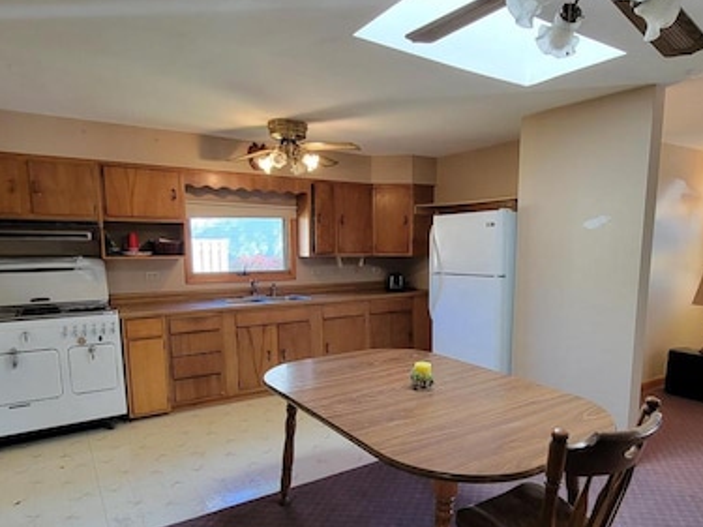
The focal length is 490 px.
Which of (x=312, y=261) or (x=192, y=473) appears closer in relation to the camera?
(x=192, y=473)

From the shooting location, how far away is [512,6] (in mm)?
1309

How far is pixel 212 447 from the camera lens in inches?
133

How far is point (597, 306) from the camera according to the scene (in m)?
3.16

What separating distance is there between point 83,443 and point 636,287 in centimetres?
389

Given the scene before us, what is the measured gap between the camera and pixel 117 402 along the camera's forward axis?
374 centimetres

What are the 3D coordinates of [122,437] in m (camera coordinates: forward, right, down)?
(3.56, -1.66, 1.30)

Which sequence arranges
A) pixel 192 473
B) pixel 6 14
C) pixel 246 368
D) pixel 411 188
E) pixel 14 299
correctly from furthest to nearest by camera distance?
pixel 411 188 > pixel 246 368 > pixel 14 299 > pixel 192 473 > pixel 6 14

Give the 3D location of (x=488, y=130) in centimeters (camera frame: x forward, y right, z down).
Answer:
(419, 117, -109)

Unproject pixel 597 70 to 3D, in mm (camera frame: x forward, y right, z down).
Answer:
(2705, 1353, -1035)

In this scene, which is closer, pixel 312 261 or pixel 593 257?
pixel 593 257

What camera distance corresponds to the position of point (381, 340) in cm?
511

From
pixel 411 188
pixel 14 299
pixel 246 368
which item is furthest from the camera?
pixel 411 188

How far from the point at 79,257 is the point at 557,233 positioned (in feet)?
11.7

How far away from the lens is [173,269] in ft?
15.0

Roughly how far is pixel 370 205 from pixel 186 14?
10.9 feet

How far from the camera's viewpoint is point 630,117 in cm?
300

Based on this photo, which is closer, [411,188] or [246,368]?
[246,368]

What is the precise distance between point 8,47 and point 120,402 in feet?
7.82

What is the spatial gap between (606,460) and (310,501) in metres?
1.83

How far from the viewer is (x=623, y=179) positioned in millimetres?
3030

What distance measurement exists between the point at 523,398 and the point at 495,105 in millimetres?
2237

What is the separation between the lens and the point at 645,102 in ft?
9.57
